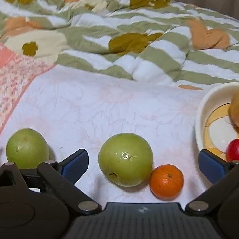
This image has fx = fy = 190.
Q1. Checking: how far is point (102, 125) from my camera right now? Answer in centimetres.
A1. Approx. 24.4 cm.

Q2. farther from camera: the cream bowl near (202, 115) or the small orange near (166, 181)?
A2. The cream bowl.

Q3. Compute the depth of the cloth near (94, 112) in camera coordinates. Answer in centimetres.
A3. Approx. 25.5 cm.

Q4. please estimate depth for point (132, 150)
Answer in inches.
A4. Approx. 6.9 in.

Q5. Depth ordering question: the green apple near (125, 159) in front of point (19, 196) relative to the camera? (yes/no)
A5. No.

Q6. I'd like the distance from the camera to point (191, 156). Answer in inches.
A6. Approx. 8.5 in.

